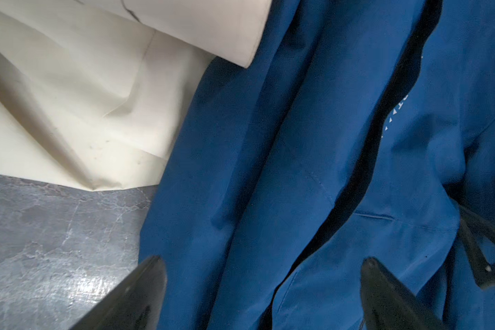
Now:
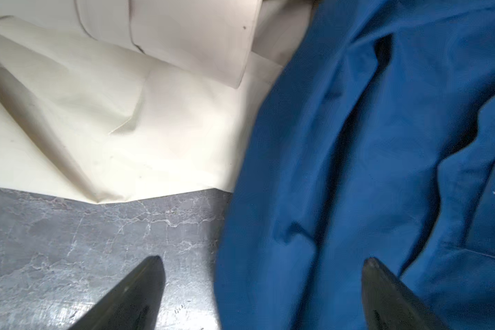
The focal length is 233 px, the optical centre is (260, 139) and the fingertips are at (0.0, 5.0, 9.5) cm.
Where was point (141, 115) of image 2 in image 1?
[138, 96]
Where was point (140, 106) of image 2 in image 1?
[137, 87]
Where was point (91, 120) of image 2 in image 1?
[84, 100]
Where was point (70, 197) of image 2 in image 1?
[64, 183]
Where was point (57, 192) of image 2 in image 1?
[50, 178]
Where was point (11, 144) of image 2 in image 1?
out of view
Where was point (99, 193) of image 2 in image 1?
[95, 180]
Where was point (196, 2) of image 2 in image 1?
out of view
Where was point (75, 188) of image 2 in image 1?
[69, 174]
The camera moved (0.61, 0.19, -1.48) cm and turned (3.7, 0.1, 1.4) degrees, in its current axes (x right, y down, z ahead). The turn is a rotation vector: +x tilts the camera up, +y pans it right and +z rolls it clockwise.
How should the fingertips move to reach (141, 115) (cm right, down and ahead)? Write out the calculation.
Match in image 1: (138, 96)
Lens distortion: small
Corrected for the turn = (138, 96) rotated by (-3.7, -0.1, -1.4) degrees = (138, 114)
Shift in x = 138 − 141 = -3 px, too small to triangulate
Estimated depth ≈ 16.1 cm
Right of the camera = (x − centre x) × depth / focal length = (141 − 260) × 16.1 / 233 = -8.2 cm
Down from the camera = (y − centre y) × depth / focal length = (115 − 139) × 16.1 / 233 = -1.7 cm
From the fingertips = (right, down, depth) − fingertips = (-8.2, -1.7, 16.1) − (0.0, 5.0, 9.5) = (-8.2, -6.7, 6.6) cm
If I closed now, would that point be between the fingertips? no
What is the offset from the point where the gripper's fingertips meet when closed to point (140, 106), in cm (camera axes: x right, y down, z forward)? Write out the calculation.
Match in image 1: (137, 87)
Lens distortion: small
Corrected for the turn = (137, 87) rotated by (-3.7, -0.1, -1.4) degrees = (137, 106)
Shift in x = 137 − 140 = -3 px, too small to triangulate
Estimated depth ≈ 15.9 cm
Right of the camera ≈ -8.2 cm
Down from the camera ≈ -2.1 cm
From the fingertips = (right, down, depth) − fingertips = (-8.2, -2.1, 15.9) − (0.0, 5.0, 9.5) = (-8.2, -7.1, 6.4) cm
If I closed now, would that point be between the fingertips? no
